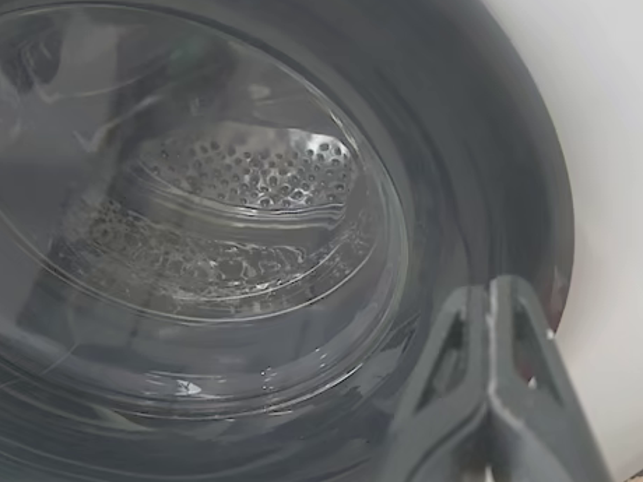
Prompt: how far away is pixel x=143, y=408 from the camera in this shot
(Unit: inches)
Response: Somewhere near 20.8 in.

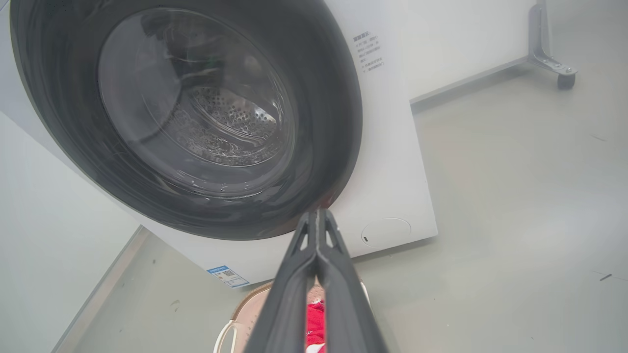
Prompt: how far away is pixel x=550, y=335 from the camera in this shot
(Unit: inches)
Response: Somewhere near 15.2 in.

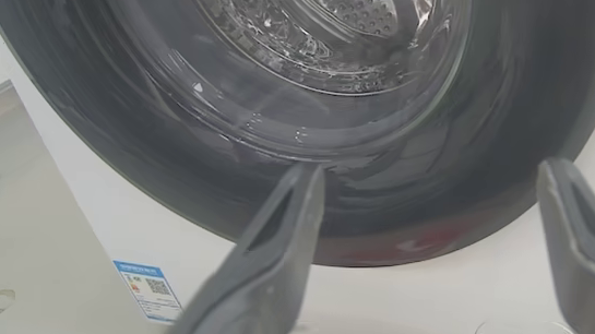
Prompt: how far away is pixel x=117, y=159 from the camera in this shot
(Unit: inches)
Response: Somewhere near 19.4 in.

